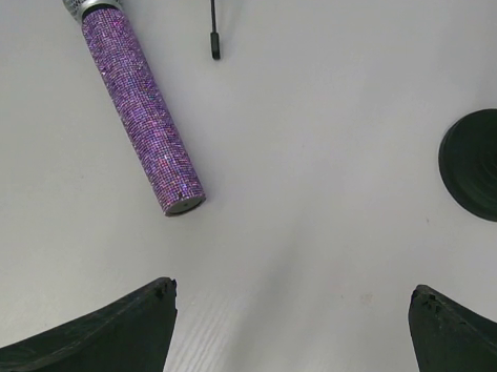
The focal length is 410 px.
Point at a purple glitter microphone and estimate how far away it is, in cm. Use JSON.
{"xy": [110, 37], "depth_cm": 33.7}
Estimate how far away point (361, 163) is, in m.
0.374
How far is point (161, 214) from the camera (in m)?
0.345
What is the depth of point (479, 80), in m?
0.409
